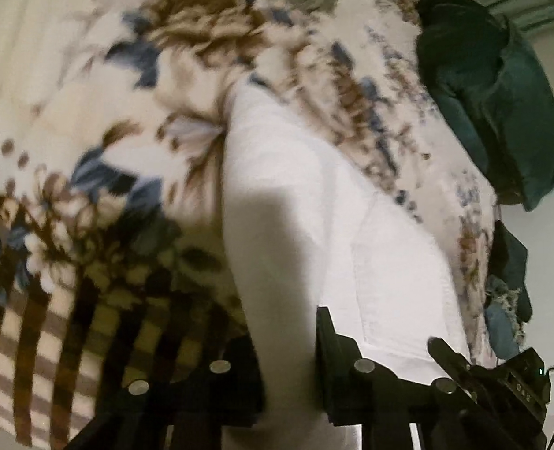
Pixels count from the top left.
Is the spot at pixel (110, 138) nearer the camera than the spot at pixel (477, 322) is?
yes
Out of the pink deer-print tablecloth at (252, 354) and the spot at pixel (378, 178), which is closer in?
not found
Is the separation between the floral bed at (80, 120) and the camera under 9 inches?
yes
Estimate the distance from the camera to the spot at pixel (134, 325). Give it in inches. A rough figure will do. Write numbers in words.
five inches
